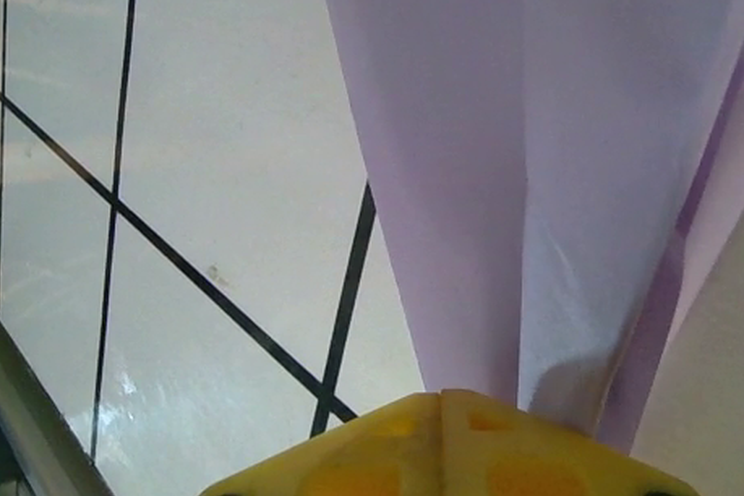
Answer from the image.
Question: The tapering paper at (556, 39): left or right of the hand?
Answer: Should be right.

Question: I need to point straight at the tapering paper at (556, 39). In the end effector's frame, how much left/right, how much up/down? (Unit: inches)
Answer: Move the gripper 0.6 inches right and 2.0 inches up.

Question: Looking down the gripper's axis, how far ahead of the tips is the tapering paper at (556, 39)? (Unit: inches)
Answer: Roughly 0.8 inches.

